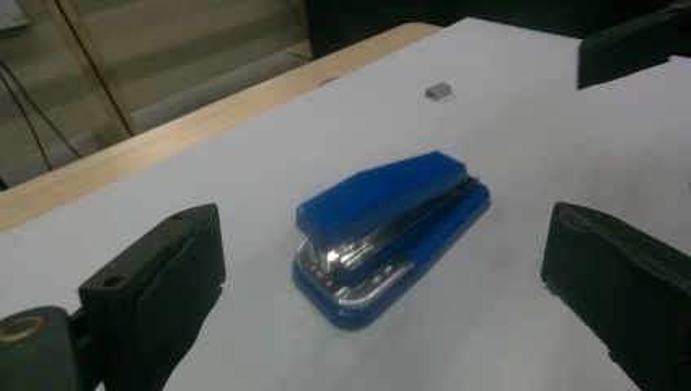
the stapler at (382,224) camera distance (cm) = 17
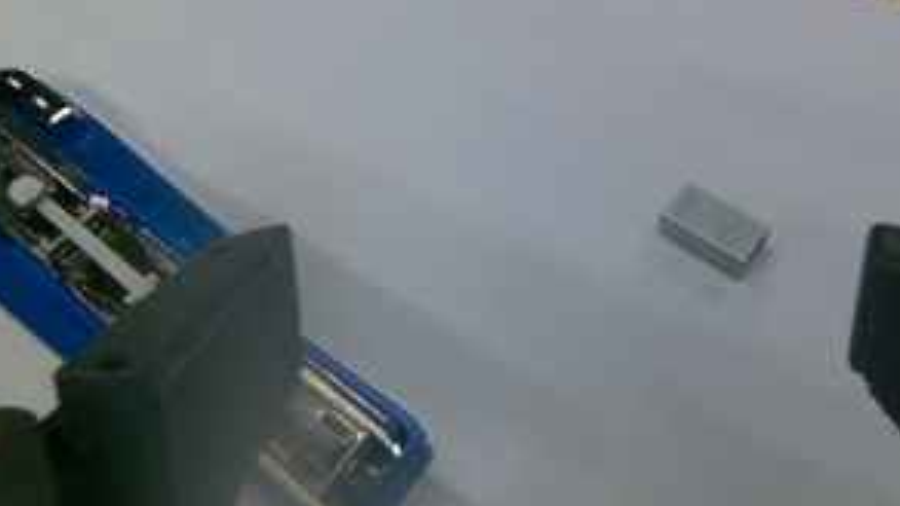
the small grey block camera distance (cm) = 17
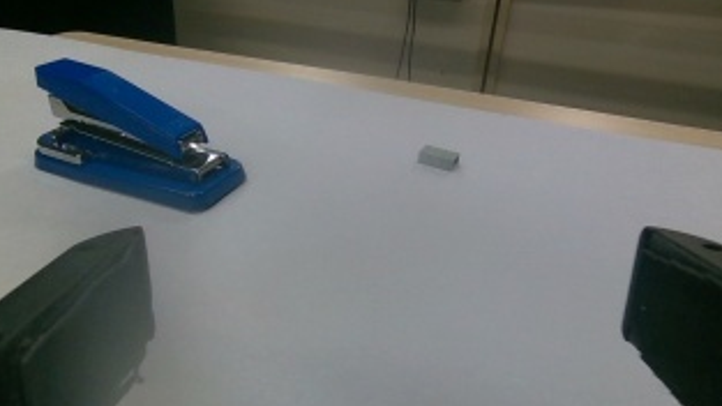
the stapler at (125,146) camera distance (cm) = 29
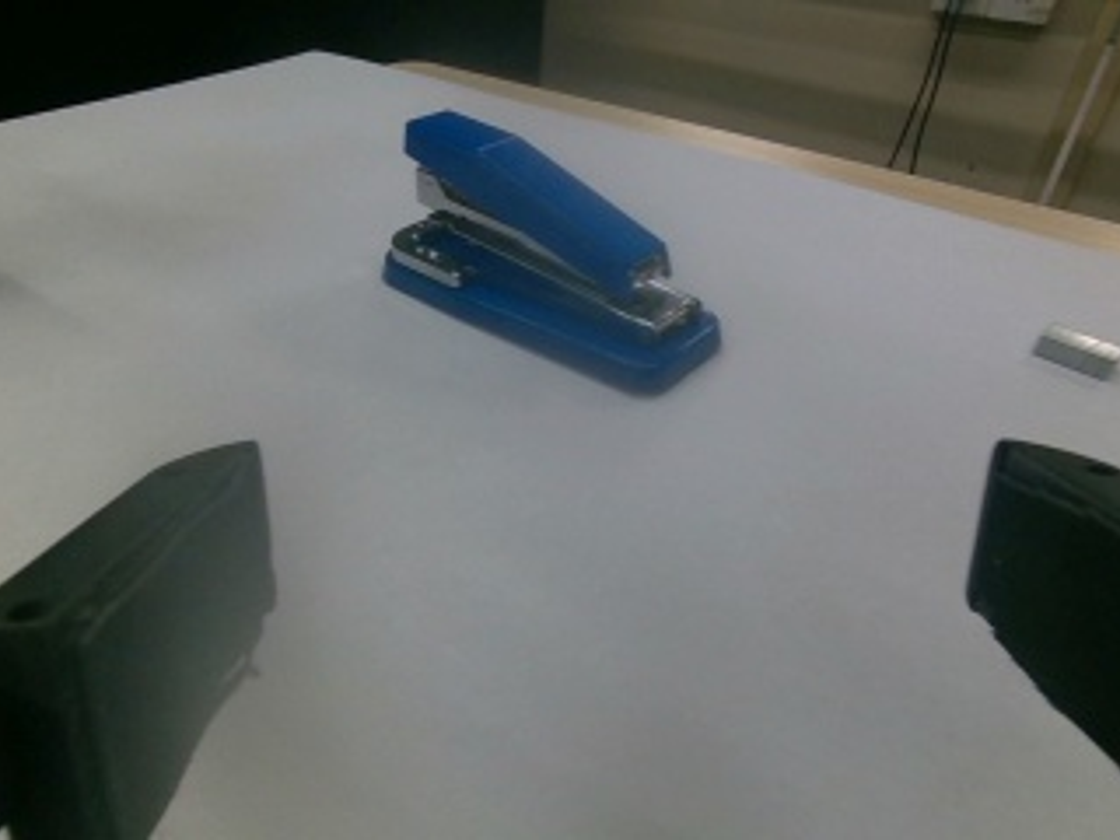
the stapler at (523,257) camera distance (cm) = 27
